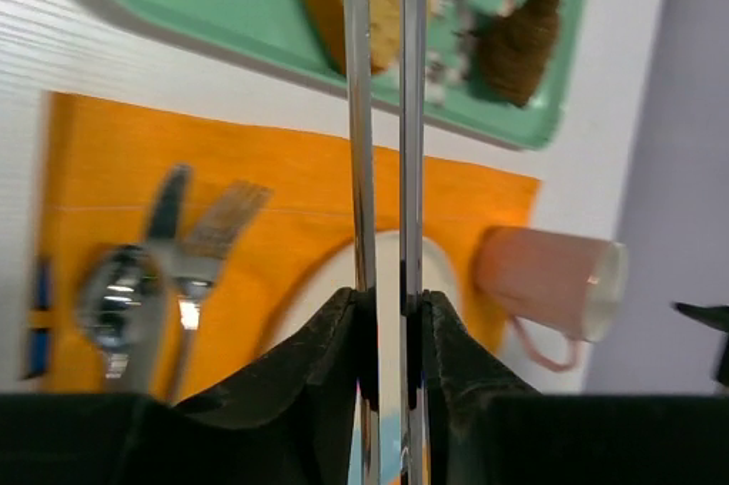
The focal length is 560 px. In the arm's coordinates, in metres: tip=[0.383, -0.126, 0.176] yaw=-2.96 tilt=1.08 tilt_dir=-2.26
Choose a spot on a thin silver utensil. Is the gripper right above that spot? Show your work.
Thin silver utensil: at (201, 254)
Where the gripper would land: (107, 221)
Gap right in the picture ~ 0.042 m
Gap up in the picture ~ -0.025 m
Picture right, in the arm's axes = (cos(yaw), sin(yaw)) = (cos(-2.96), sin(-2.96)) = (-0.984, -0.181)
Picture up, in the arm's axes = (-sin(yaw), cos(yaw)) = (0.181, -0.984)
Move = gap right * picture right + gap up * picture up = 0.042 * (-0.984, -0.181) + (-0.025) * (0.181, -0.984) = (-0.046, 0.017) m
Target = tip + move = (0.383, -0.126) + (-0.046, 0.017) = (0.337, -0.109) m
Length of the move = sqrt((-0.046)**2 + 0.017**2) = 0.049 m
Lined up (within 0.02 m)? 0.049 >= 0.02, so no
